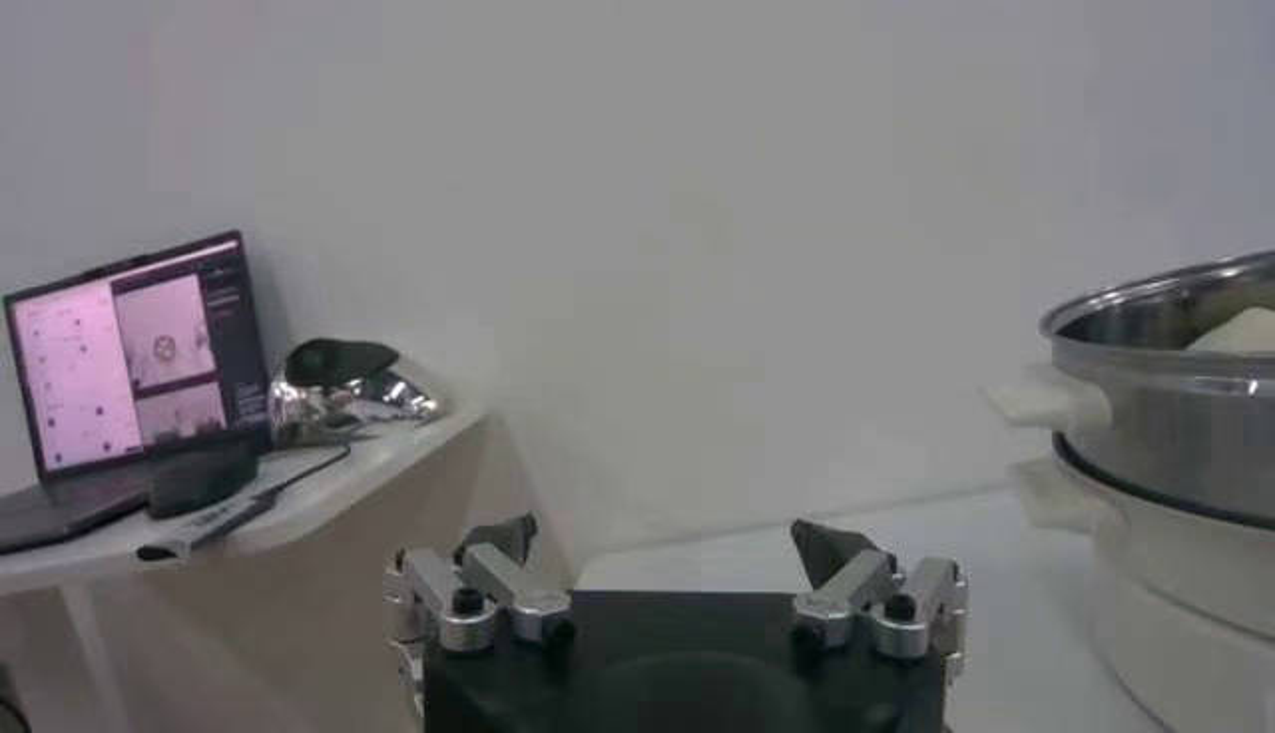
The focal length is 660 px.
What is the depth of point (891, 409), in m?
0.688
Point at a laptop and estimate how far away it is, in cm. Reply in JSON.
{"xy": [144, 383], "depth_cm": 77.0}
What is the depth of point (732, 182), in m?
0.673
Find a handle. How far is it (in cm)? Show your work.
Location: (1050, 401)
Opposite edges: (985, 389), (1107, 404)
Apparent span = √((1107 − 985)² + (404 − 389)²) = 123 px
True span ≈ 6.3 cm
Distance = focal length × true span / apparent span = 660 × 6.3 / 123 = 33.8 cm
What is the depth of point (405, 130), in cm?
72.0
